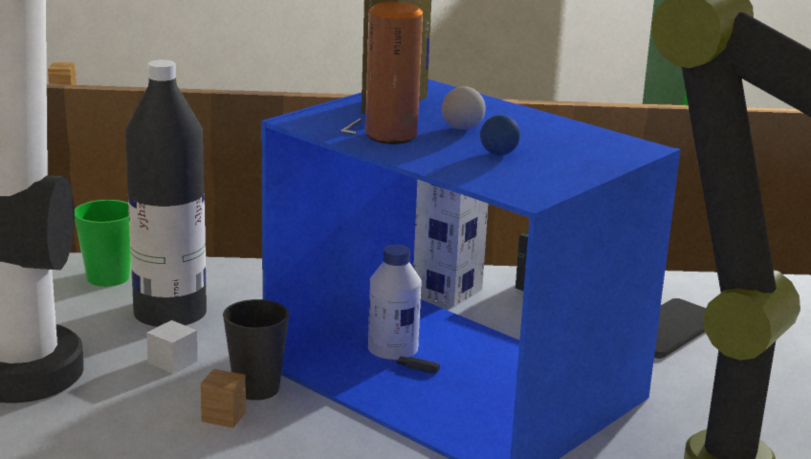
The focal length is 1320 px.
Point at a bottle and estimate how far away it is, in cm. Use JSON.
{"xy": [165, 204], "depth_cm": 150.7}
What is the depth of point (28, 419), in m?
1.367
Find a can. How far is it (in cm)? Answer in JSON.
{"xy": [393, 72], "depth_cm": 129.3}
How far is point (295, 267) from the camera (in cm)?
147.6
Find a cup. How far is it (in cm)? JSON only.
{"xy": [256, 344], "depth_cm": 138.5}
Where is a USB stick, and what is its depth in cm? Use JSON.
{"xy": [419, 364], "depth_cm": 147.8}
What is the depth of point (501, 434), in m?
1.365
